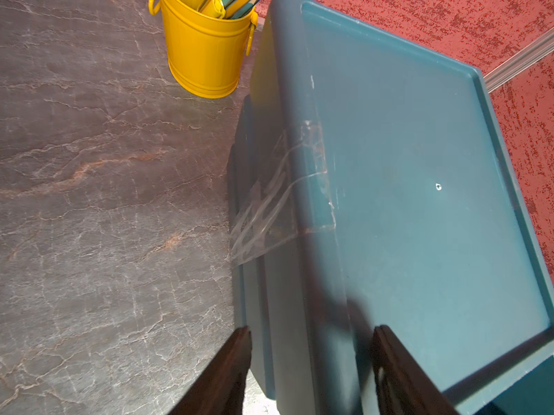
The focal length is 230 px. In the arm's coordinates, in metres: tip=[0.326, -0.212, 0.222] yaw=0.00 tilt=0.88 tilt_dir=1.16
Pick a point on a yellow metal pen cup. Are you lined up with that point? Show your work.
Yellow metal pen cup: pixel (206, 42)
Going straight down, the gripper lands at: (311, 337)
Offset right in the picture ~ -0.065 m
Offset up in the picture ~ 0.255 m
Picture right, in the arm's axes = (cos(yaw), sin(yaw)) = (cos(0.00), sin(0.00)) = (1.000, 0.000)
Picture up, in the arm's axes = (-sin(yaw), cos(yaw)) = (0.000, 1.000)
Move = offset right * picture right + offset up * picture up = -0.065 * (1.000, 0.000) + 0.255 * (0.000, 1.000) = (-0.065, 0.255) m
Goal = tip + move = (0.326, -0.212) + (-0.065, 0.255) = (0.261, 0.043) m
Length of the move = sqrt((-0.065)**2 + 0.255**2) = 0.263 m
Lined up (within 0.02 m)? 0.263 >= 0.02, so no
